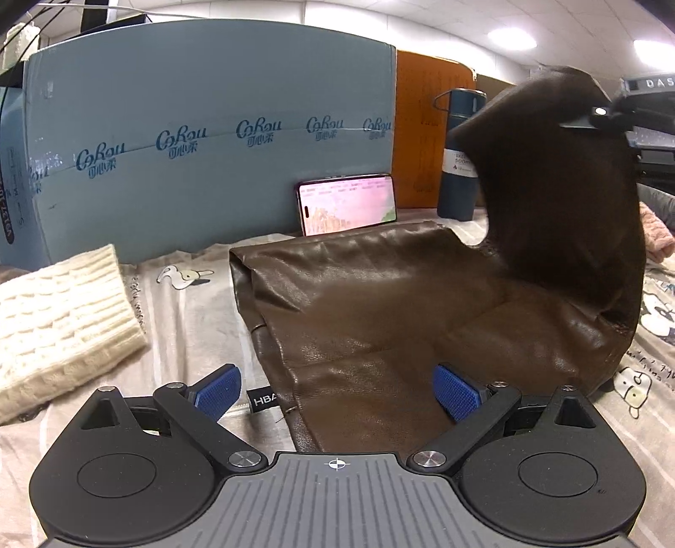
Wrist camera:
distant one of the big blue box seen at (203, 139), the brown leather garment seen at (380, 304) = the big blue box
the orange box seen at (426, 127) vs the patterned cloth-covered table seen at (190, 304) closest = the patterned cloth-covered table
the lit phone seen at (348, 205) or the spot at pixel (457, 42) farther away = the spot at pixel (457, 42)
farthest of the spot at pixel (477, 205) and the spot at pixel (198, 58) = the spot at pixel (477, 205)
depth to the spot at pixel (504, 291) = 24cm
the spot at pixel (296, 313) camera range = 19cm
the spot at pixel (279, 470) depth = 6cm
